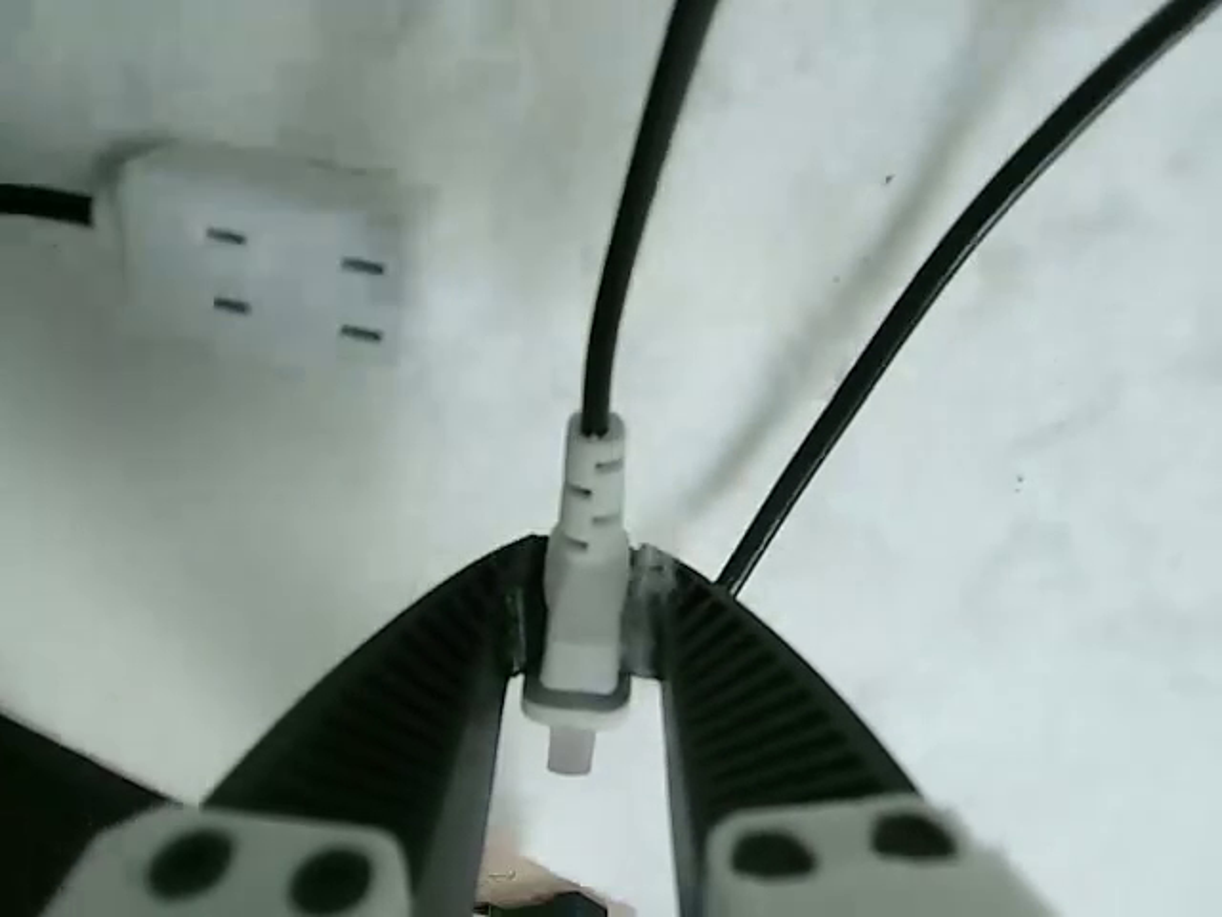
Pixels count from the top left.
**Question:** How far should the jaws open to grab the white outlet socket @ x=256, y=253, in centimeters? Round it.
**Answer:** 5 centimeters

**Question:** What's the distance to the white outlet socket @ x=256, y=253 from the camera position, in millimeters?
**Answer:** 140 millimeters

